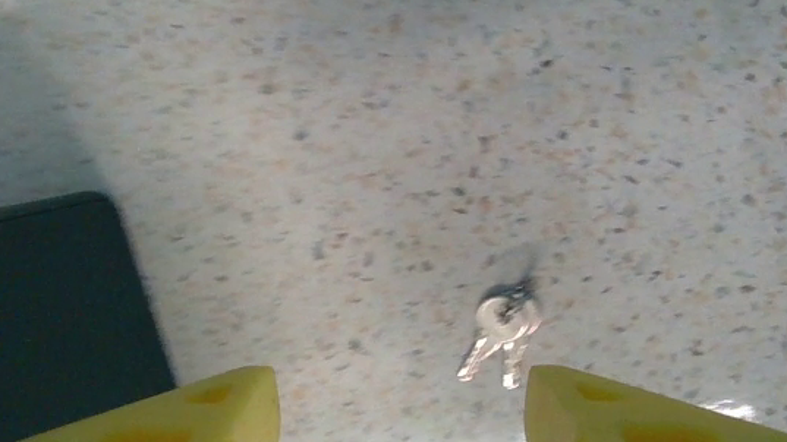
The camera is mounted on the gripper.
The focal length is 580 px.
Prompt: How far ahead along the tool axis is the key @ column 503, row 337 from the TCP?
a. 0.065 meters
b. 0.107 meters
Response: a

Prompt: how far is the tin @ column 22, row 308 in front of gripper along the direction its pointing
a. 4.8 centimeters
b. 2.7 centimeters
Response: a

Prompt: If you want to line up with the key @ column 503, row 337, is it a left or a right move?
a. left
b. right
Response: b

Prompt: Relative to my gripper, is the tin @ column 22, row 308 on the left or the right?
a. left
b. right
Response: a

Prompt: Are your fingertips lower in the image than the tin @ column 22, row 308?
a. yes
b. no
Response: a

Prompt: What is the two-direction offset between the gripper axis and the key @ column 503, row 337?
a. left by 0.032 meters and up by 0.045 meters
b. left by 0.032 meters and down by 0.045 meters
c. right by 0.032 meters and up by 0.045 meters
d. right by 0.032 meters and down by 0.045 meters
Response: d

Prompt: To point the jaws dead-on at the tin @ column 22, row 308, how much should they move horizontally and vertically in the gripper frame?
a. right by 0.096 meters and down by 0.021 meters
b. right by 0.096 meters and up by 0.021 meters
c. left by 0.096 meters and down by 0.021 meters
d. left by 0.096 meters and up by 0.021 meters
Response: c

